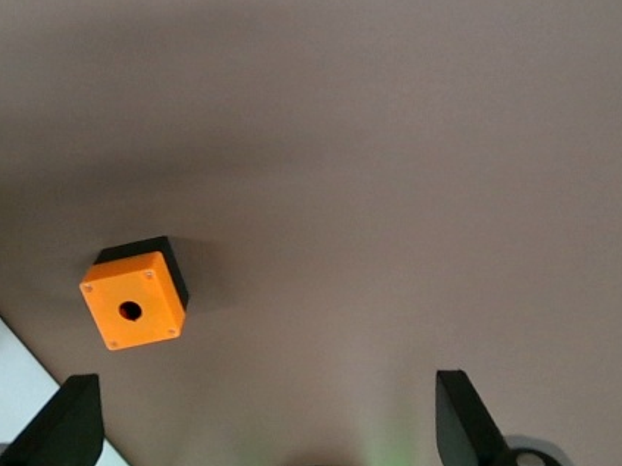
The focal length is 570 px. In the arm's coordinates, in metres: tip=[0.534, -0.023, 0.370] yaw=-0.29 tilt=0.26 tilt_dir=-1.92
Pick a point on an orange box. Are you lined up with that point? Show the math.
Orange box: pixel (134, 291)
Where the gripper would land: (294, 89)
Gap right in the picture ≈ -0.147 m
Gap up in the picture ≈ -0.170 m
Picture right, in the arm's axes = (cos(yaw), sin(yaw)) = (cos(-0.29), sin(-0.29)) = (0.958, -0.286)
Picture up, in the arm's axes = (-sin(yaw), cos(yaw)) = (0.286, 0.958)
Move = gap right × picture right + gap up × picture up = -0.147 × (0.958, -0.286) + (-0.170) × (0.286, 0.958) = (-0.189, -0.121) m
Target = tip + move = (0.534, -0.023) + (-0.189, -0.121) = (0.345, -0.144) m
Length of the move = √((-0.189)² + (-0.121)²) = 0.224 m
Lined up (within 0.02 m)? 0.224 ≥ 0.02, so no
